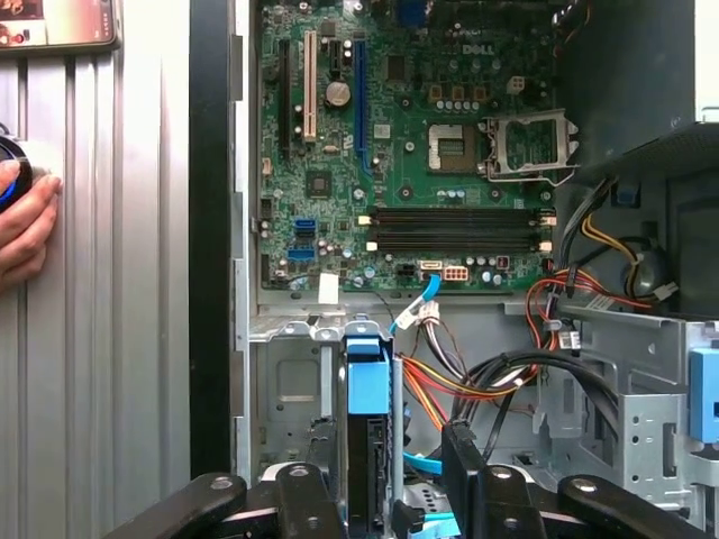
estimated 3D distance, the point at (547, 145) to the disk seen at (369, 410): 26.3 centimetres
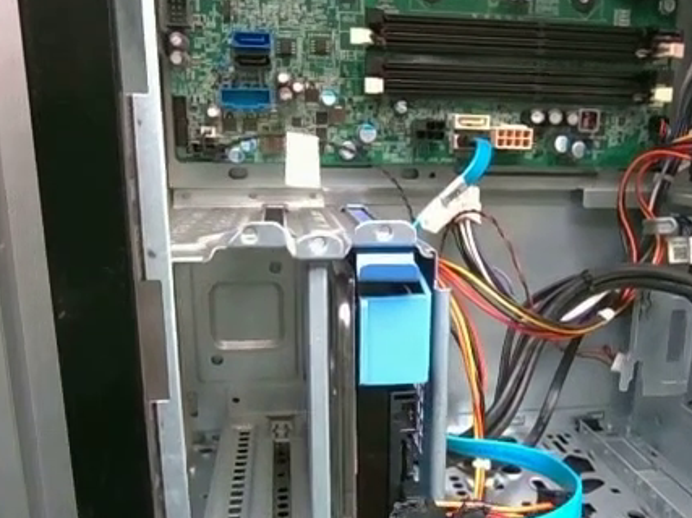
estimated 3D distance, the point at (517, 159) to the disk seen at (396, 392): 17.3 centimetres
